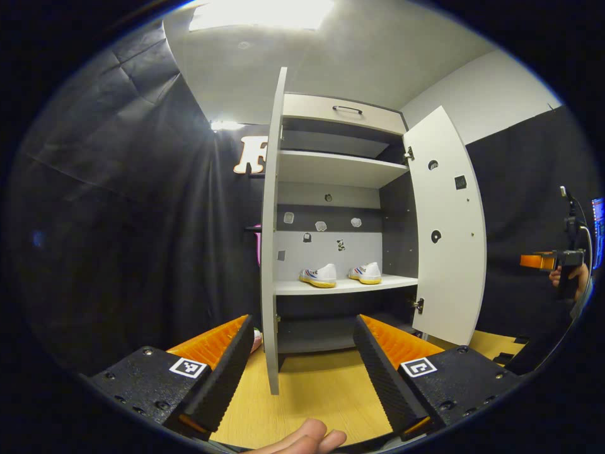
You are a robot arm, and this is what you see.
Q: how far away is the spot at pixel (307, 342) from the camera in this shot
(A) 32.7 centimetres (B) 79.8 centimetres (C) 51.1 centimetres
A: (C) 51.1 centimetres
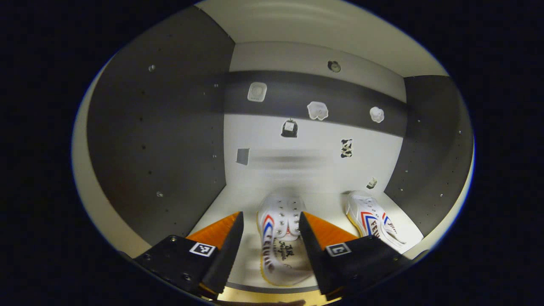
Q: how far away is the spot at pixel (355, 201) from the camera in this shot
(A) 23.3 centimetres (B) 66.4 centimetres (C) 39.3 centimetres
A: (A) 23.3 centimetres
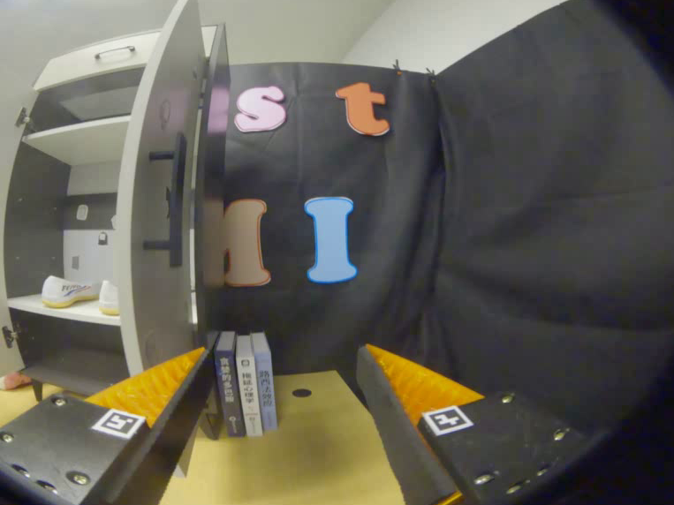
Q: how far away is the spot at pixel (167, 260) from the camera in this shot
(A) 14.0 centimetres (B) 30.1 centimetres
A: (B) 30.1 centimetres
